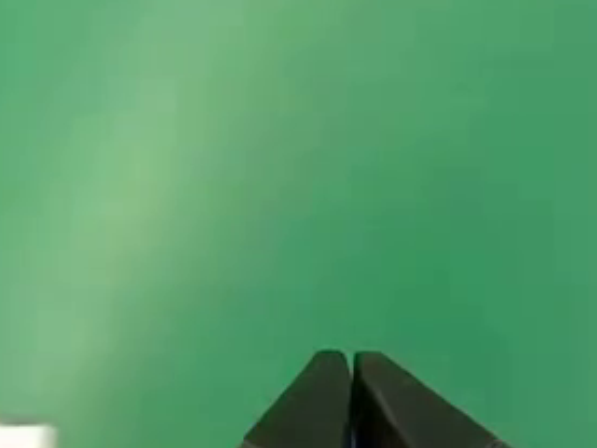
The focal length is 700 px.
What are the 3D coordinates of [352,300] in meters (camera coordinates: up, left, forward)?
(-0.020, -0.014, 0.185)

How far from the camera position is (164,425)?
0.177m

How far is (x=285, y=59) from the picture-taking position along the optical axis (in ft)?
0.616

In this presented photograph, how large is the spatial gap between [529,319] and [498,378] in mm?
18

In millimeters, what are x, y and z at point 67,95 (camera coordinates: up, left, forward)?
(33, 59, 180)

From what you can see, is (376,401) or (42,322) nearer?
(376,401)

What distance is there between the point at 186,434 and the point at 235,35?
0.344ft

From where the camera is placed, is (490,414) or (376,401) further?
(490,414)

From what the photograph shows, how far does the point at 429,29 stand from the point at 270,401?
109 millimetres

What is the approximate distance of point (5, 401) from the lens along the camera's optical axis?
0.172 m

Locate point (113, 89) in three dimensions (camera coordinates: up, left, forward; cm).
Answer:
(3.5, 4.8, 18.1)

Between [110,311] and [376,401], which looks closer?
[376,401]

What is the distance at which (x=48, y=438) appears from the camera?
173 mm

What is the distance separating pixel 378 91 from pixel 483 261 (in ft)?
0.178

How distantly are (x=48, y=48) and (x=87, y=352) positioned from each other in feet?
0.257

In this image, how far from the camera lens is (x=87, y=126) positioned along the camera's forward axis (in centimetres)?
18.0

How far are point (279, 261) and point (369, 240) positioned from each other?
2.5cm

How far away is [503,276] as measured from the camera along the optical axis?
19.1 centimetres

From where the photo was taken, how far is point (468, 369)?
0.618ft

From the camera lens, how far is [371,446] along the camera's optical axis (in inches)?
3.39

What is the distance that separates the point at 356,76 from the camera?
0.623ft
